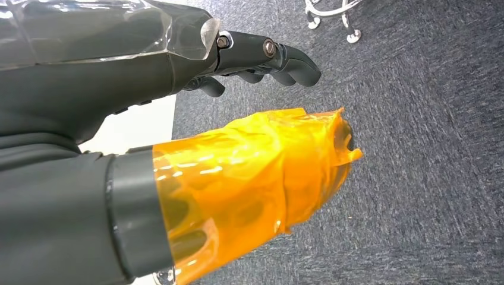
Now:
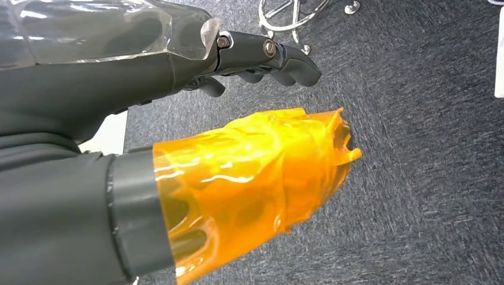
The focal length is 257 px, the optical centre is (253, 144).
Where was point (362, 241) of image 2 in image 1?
[422, 243]
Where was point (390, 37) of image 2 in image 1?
[461, 13]
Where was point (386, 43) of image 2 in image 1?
[455, 20]
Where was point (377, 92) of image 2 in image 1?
[442, 77]
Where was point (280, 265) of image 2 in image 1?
[327, 262]
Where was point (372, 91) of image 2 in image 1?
[436, 76]
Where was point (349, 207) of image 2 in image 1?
[405, 204]
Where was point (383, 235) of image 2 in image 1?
[448, 238]
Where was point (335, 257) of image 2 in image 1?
[389, 258]
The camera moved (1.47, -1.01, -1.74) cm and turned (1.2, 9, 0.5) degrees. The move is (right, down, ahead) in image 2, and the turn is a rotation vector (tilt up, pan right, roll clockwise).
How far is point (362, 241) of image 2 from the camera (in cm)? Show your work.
In image 1: (422, 243)
Lens distortion: small
Corrected for the turn = (422, 243) rotated by (-1.2, -9, -0.5) degrees = (371, 239)
Parallax in x = 371 - 362 = 9 px, too small to triangulate
Depth: about 63.0 cm
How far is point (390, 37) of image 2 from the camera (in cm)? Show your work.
In image 1: (461, 13)
Lens distortion: small
Corrected for the turn = (461, 13) rotated by (-1.2, -9, -0.5) degrees = (399, 31)
Parallax in x = 399 - 390 = 9 px, too small to triangulate
Depth: about 74.2 cm
